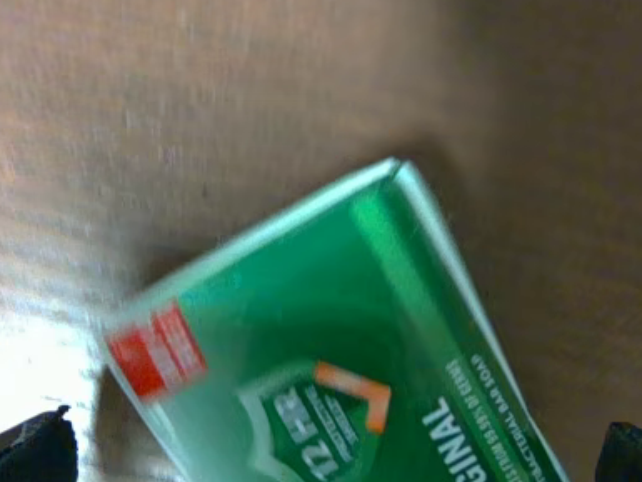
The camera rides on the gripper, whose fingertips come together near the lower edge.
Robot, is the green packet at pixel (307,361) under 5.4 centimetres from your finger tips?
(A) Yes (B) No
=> A
